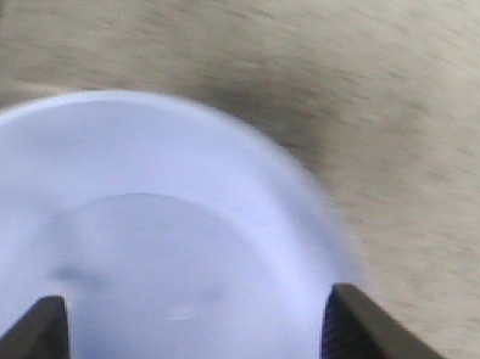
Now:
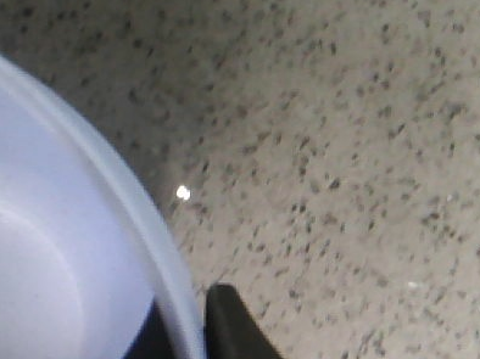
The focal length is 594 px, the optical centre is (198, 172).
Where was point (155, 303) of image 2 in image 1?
on the gripper
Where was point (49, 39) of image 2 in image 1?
hidden
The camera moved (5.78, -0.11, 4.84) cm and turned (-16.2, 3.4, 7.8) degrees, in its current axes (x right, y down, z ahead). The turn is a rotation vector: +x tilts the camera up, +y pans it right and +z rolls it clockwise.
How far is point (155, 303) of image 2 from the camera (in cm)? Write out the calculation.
Same point in image 1: it moves with the camera, so can't triangulate
Depth ≈ 10.5 cm
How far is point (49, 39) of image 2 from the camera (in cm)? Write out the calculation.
Same point in image 1: hidden, so can't triangulate
Depth ≈ 17.5 cm
